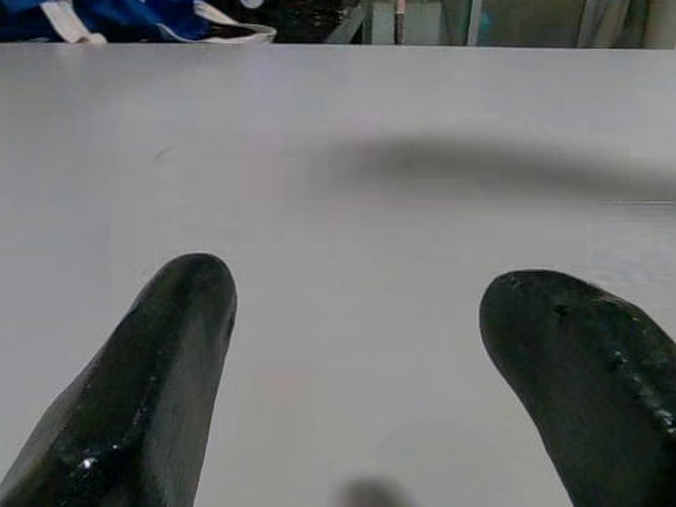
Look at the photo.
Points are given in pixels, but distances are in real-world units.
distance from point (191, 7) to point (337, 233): 31 inches.
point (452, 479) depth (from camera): 5 inches.
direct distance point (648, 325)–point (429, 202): 8 inches.
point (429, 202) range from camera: 11 inches.
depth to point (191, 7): 35 inches.
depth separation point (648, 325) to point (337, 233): 7 inches.
